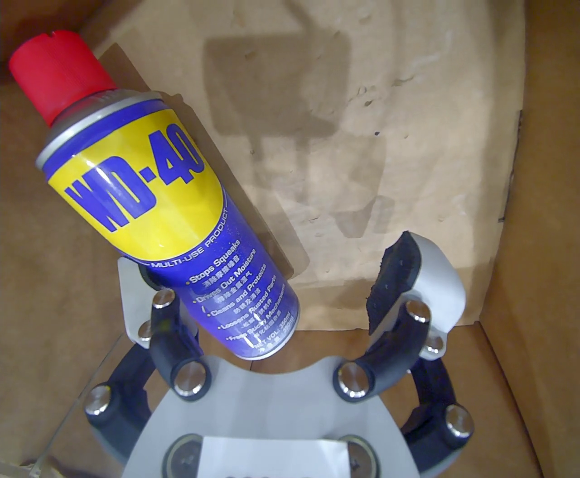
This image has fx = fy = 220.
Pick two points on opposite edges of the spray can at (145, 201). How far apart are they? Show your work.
Physical size: about 5.5 cm
Edge pixels: (107, 240), (198, 149)
Size in the image = sqrt((198 - 107)^2 + (240 - 149)^2) = 129 px
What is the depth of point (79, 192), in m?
0.08
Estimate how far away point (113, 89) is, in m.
0.08
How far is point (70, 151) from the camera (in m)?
0.07
